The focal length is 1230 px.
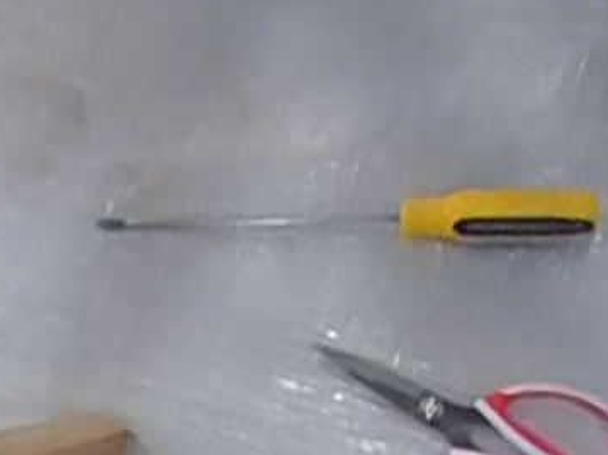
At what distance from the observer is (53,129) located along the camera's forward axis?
74.9 centimetres

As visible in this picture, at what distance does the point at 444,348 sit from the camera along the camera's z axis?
70.6cm

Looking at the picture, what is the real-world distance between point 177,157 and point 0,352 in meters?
0.153

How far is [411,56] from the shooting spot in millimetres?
727

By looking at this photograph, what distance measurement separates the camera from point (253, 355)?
28.39 inches

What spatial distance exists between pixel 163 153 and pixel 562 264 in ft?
0.805

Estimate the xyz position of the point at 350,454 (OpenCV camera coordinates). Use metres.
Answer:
(0.027, 0.129, 0.701)

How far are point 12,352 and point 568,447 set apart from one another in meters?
0.325

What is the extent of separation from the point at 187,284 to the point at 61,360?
8.5 centimetres

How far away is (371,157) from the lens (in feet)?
2.383

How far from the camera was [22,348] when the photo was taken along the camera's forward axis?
722 millimetres

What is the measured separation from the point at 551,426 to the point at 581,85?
20.4 centimetres

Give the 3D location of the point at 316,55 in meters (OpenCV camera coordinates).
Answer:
(0.008, -0.106, 0.757)

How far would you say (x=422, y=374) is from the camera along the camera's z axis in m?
0.706

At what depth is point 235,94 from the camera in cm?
73.6

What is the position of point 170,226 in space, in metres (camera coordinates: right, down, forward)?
(-0.079, -0.001, 0.736)

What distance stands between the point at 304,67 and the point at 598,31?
18.1 centimetres

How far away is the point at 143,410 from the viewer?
71.3cm
